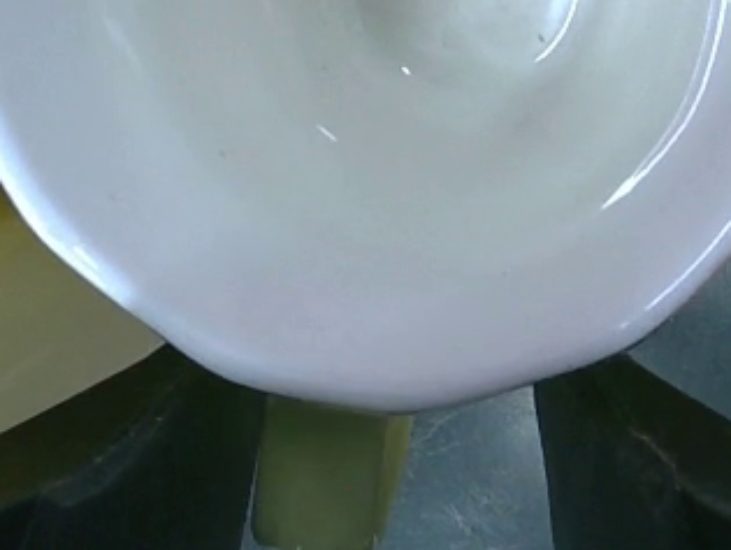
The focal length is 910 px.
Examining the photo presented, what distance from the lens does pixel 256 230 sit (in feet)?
0.319

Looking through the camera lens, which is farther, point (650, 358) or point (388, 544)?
point (388, 544)

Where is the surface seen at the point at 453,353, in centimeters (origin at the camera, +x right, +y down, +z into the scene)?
(0.9, 0.8, 9.0)

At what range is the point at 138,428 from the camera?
0.304ft

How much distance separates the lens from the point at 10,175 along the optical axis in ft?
0.297

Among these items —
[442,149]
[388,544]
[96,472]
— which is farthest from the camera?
[388,544]

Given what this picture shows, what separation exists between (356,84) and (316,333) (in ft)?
0.102

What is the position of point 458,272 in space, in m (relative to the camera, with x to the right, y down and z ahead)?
(0.010, 0.000, 0.094)

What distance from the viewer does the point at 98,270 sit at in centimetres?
9.2

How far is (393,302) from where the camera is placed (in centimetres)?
9.4

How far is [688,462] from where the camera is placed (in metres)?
0.079

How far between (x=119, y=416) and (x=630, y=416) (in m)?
0.052

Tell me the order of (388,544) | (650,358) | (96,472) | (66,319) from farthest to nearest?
(388,544), (650,358), (66,319), (96,472)

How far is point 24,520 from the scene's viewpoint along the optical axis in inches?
2.58

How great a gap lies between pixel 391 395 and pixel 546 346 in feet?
0.053

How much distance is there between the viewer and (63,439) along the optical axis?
0.295ft

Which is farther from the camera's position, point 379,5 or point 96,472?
point 379,5

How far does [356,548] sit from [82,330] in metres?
0.080

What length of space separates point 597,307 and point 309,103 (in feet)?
0.132

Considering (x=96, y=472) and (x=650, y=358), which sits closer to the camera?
(x=96, y=472)

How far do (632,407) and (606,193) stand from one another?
23mm

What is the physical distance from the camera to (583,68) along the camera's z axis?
9.7 centimetres

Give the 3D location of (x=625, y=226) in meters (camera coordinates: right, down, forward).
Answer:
(0.026, -0.005, 0.088)
